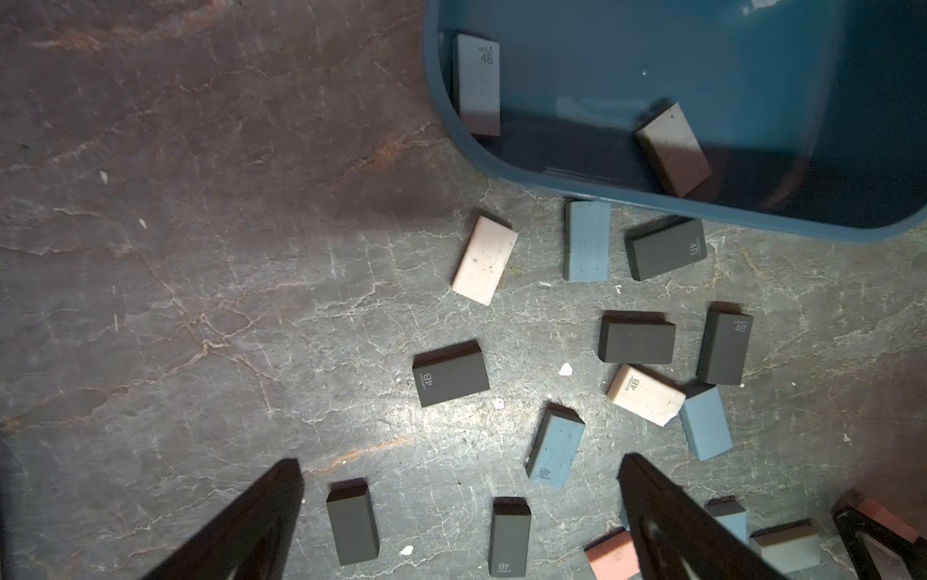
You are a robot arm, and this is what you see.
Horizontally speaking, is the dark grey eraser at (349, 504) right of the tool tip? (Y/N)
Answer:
N
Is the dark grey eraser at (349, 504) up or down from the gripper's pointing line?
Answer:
In the end effector's frame, pointing straight at the dark grey eraser at (349, 504) requires the gripper to move down.
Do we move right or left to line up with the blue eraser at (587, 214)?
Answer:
The blue eraser at (587, 214) lies to the gripper's right.
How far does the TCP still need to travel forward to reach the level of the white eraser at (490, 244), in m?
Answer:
Only counting the approach direction, the white eraser at (490, 244) is forward of the fingertip plane by 0.118 m.
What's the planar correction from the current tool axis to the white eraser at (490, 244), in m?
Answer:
The sideways and vertical offset from the gripper's axis to the white eraser at (490, 244) is 0.018 m right and 0.023 m up.
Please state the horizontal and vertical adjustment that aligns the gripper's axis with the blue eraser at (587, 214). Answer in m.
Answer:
The alignment correction needed for the blue eraser at (587, 214) in the gripper frame is 0.074 m right and 0.038 m up.
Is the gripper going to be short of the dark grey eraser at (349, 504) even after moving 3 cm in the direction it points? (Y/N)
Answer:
Y
